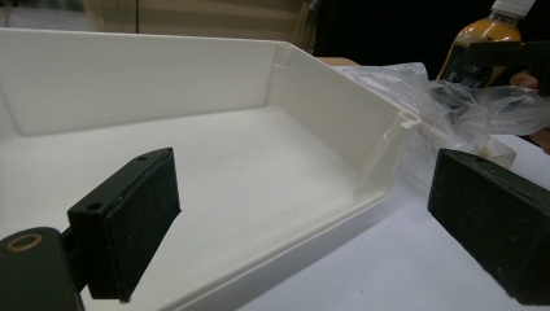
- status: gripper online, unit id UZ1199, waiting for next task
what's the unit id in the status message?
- the unit id is UZ1199.
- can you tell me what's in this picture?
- a robot gripper's two dark fingers are in front of an empty plastic tray on a table, with a crinkly see-through bag and a bottle behind it.
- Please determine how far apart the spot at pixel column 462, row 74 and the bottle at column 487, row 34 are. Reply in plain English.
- Straight-line distance, the spot at pixel column 462, row 74 to the bottle at column 487, row 34: 1.6 inches.
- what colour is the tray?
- white
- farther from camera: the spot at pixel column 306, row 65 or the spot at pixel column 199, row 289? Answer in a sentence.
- For the spot at pixel column 306, row 65 versus the spot at pixel column 199, row 289, the deeper object is the spot at pixel column 306, row 65.
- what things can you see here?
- a tray, a clear plastic bag, a bottle and gripper fingers
